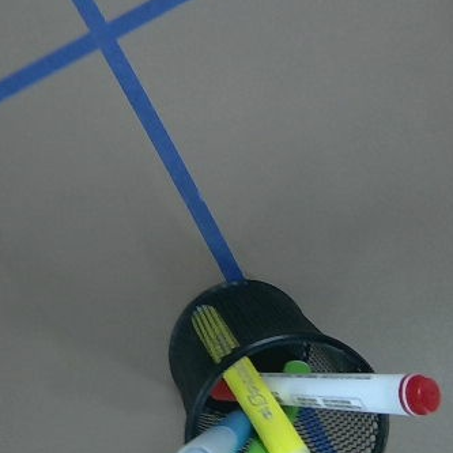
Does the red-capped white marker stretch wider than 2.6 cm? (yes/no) No
